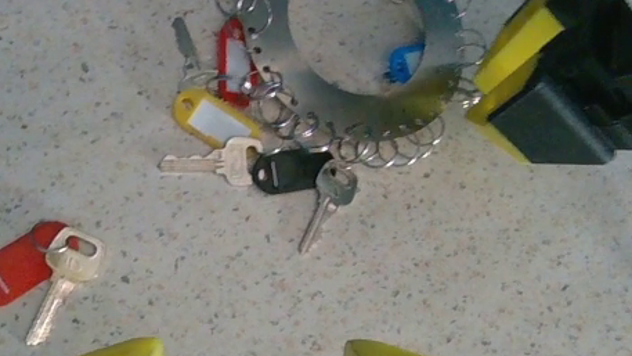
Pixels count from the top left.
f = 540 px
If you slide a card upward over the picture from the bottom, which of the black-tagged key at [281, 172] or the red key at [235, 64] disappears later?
the red key
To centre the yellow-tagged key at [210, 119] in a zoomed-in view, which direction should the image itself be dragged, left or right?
right
